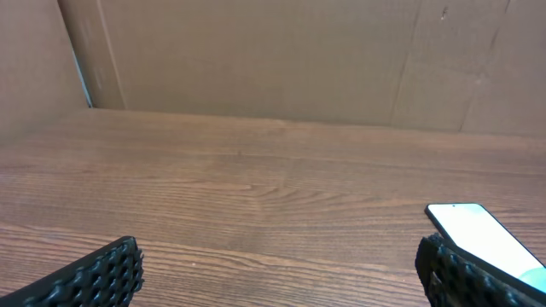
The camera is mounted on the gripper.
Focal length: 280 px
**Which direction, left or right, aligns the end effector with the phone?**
Right.

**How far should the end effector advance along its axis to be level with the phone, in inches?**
7.4 in.

